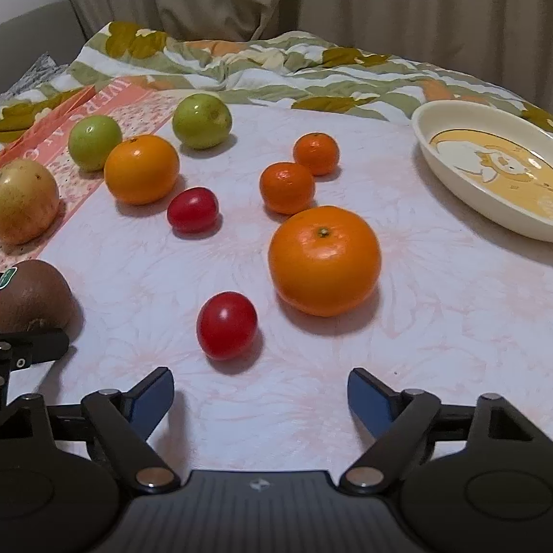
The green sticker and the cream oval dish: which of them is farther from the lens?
The cream oval dish.
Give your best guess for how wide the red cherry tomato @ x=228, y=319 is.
2.9 cm.
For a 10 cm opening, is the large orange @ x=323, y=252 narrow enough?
Yep.
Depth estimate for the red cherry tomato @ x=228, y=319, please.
16.1 cm.
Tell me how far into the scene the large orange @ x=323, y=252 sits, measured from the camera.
16.2 cm.
